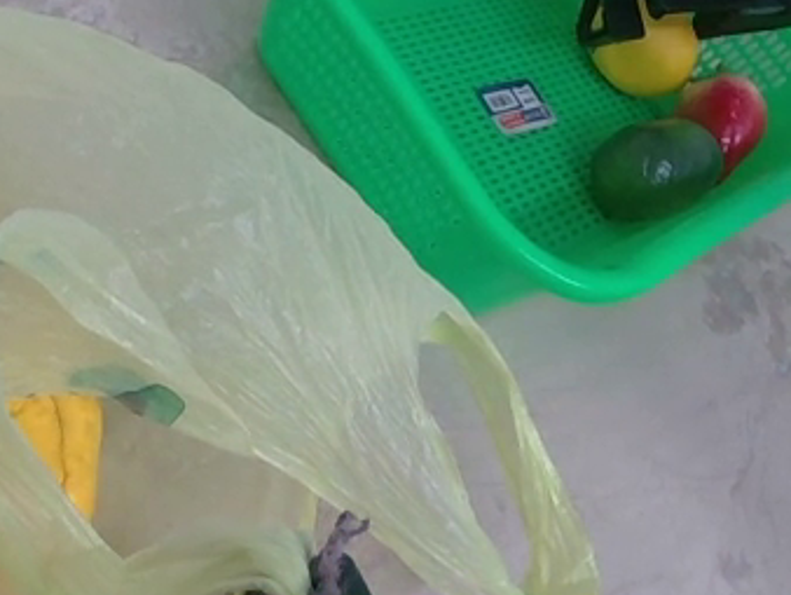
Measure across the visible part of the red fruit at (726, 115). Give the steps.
Real span ~ 5.2 cm
Edges: (703, 83), (753, 151)
Span in the image = sqrt((753 - 703)**2 + (151 - 83)**2) = 84 px
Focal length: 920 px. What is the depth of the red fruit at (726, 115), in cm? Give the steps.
Distance from the camera = focal length * real span / span in the image = 920 * 5.2 / 84 = 57.0 cm
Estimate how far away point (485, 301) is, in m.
0.44
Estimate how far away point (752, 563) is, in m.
0.47
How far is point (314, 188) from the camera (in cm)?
30.7
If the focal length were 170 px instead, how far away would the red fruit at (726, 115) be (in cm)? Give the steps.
Distance from the camera = focal length * real span / span in the image = 170 * 5.2 / 84 = 10.5 cm
